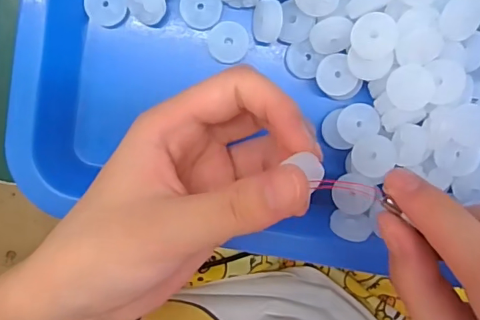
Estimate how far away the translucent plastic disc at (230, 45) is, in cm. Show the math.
Edge pixels: (228, 21), (228, 64)
True span: about 2.2 cm
Span in pixels = 64 - 21 = 43 px
Focal length: about 470 px
Distance = focal length * true span / span in pixels = 470 * 2.2 / 43 = 24.0 cm
